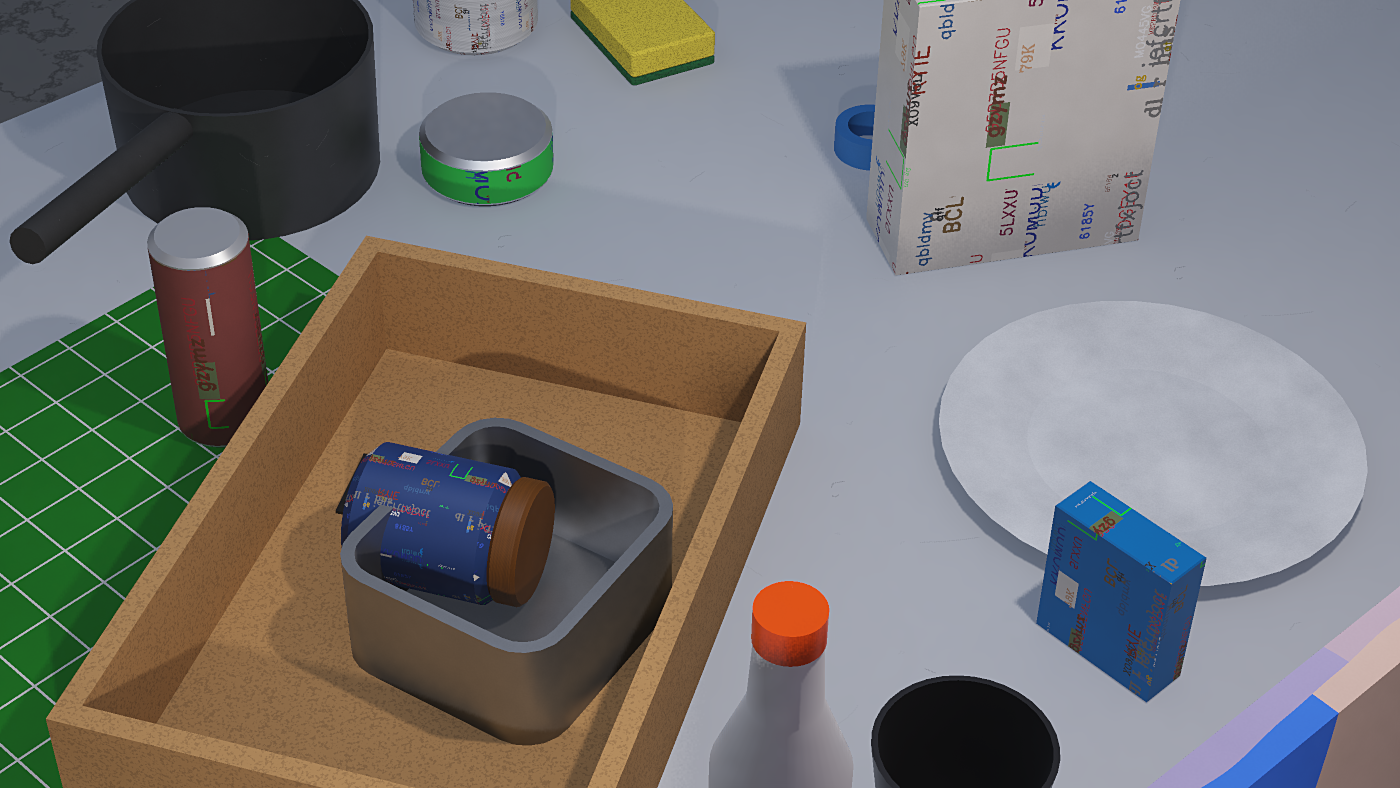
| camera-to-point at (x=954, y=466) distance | 1.30 m |
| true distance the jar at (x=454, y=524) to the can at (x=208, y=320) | 0.19 m |
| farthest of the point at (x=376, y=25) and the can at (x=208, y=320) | The point at (x=376, y=25) |
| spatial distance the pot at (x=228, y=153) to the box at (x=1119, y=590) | 0.60 m |
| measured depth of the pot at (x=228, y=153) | 1.42 m |
